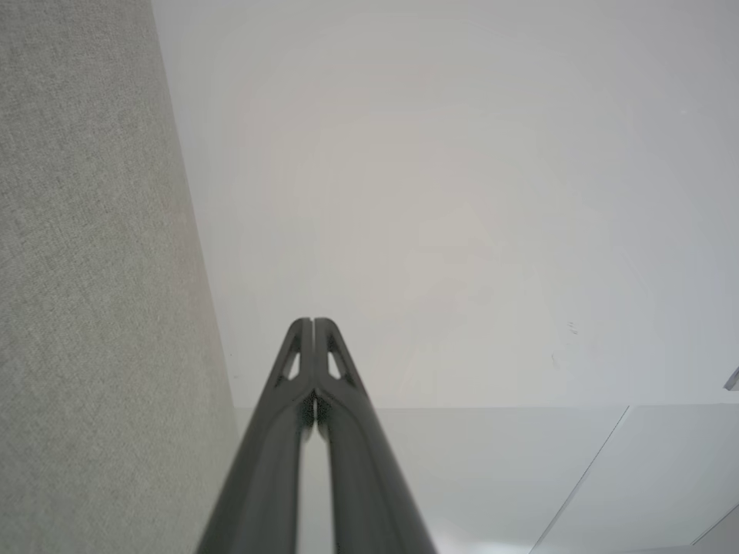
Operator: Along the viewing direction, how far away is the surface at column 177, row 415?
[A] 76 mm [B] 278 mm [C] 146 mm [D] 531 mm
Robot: [B]
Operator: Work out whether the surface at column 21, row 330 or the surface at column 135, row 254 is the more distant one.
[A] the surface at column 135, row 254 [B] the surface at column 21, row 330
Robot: [A]
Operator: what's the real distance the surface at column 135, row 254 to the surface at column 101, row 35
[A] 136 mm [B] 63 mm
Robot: [A]
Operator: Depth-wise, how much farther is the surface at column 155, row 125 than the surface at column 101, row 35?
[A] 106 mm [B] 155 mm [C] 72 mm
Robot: [C]
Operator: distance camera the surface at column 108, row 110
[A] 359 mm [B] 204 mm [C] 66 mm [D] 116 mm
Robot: [B]
